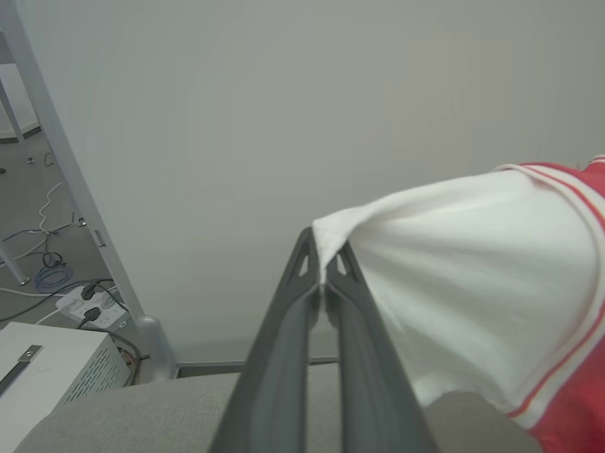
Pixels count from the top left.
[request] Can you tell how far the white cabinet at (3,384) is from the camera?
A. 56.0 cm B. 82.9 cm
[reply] A.
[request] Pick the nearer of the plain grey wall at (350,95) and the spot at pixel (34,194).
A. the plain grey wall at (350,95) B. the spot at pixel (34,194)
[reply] A.
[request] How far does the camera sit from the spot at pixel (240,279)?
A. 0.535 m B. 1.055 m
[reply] A.
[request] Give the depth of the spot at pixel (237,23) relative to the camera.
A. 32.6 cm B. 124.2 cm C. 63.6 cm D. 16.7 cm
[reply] A.
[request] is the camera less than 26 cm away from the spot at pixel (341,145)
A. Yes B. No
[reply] B.
